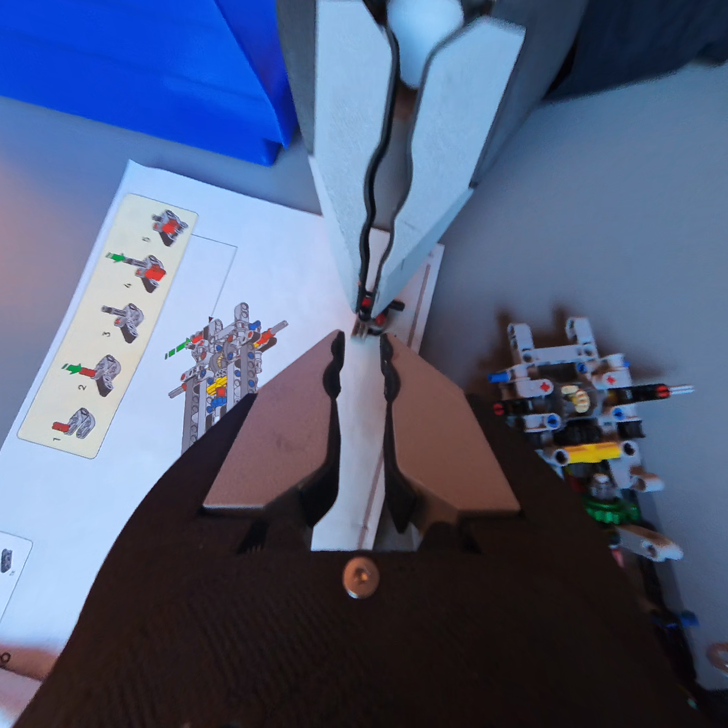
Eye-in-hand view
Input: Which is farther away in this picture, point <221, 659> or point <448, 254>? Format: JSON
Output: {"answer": "point <448, 254>"}
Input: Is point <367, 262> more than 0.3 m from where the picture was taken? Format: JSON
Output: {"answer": false}
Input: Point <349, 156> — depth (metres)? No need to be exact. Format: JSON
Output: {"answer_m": 0.11}
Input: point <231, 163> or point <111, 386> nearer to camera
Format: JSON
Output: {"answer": "point <111, 386>"}
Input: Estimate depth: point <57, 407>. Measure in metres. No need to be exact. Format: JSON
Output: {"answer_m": 0.16}
